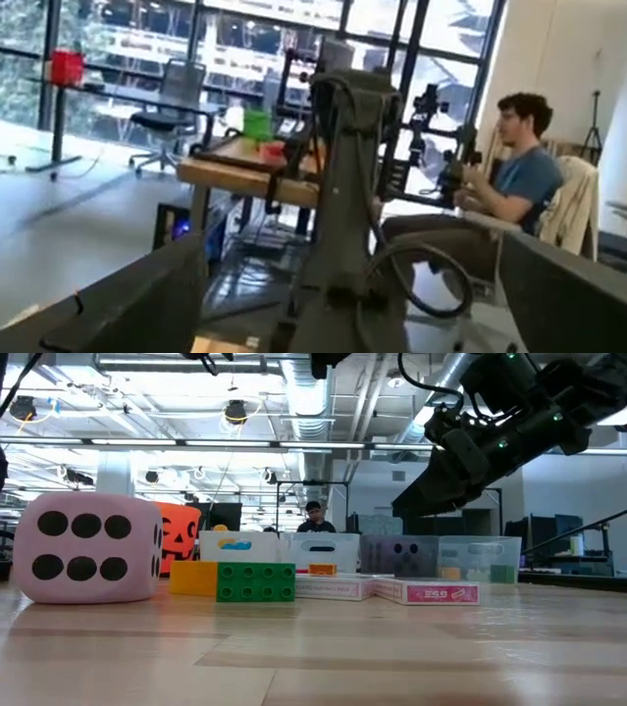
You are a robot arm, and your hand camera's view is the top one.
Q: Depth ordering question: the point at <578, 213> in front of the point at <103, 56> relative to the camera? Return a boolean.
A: True
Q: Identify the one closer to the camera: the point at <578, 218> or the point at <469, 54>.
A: The point at <578, 218>
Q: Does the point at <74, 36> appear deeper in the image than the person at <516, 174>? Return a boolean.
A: True
